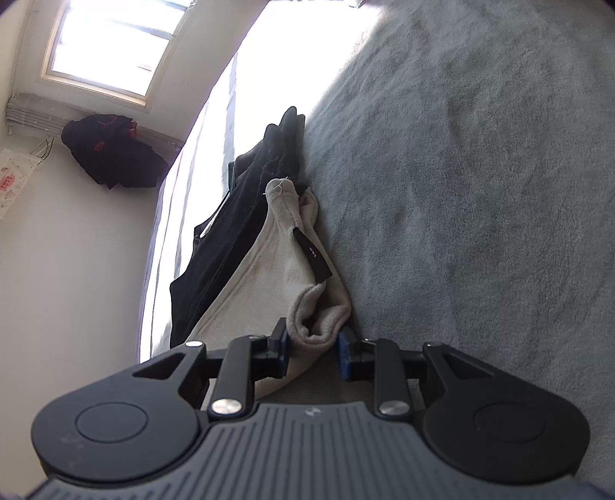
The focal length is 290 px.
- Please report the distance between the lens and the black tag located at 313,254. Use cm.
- about 15.1 centimetres
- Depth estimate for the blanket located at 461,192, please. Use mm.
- about 112 millimetres
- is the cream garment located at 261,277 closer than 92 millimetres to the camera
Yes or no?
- no
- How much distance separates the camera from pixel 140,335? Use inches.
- about 40.8 inches
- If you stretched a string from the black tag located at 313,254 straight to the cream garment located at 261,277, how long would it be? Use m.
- about 0.064 metres
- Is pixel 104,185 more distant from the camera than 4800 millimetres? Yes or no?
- no
